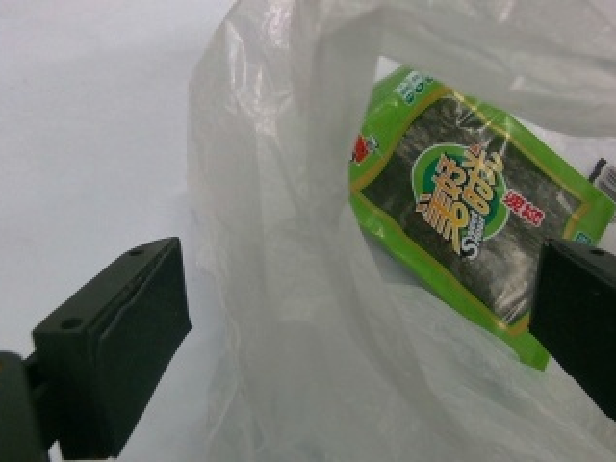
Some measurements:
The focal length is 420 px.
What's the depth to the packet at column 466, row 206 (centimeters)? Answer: 19.2
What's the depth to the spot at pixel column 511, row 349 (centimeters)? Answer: 17.6
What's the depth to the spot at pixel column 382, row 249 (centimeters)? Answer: 19.1
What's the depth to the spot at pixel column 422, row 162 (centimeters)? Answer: 19.4
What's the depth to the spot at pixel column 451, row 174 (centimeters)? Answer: 19.7
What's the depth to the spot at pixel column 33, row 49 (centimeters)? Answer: 19.4
